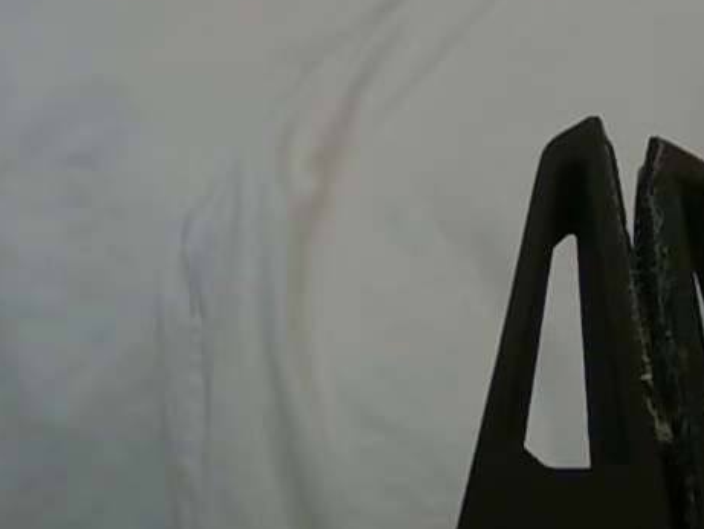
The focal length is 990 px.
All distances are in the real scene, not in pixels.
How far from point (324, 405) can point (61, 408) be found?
0.390 feet

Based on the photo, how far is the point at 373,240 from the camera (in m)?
0.335

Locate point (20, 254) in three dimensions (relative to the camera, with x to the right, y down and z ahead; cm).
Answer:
(-11.9, -0.5, 40.2)

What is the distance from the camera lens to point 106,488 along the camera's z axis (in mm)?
383

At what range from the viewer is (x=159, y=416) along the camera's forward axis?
37.6 centimetres

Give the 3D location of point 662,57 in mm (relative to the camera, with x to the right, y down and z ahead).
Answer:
(115, -78, 355)

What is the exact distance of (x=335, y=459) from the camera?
0.308 m

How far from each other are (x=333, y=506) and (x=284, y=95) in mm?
174

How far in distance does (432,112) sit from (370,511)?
141mm

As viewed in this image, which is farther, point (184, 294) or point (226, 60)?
point (226, 60)

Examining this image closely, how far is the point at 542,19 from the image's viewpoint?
14.98 inches

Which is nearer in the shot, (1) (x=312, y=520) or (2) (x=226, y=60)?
(1) (x=312, y=520)

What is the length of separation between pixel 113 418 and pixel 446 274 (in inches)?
5.34

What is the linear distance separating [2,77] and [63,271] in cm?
9.8

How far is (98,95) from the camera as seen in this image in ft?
1.395

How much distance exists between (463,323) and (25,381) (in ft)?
0.556

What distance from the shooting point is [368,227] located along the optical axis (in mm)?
338

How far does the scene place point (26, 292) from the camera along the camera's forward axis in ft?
1.303

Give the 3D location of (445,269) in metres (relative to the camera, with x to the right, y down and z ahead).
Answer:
(0.031, 0.002, 0.325)

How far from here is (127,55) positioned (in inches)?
17.33
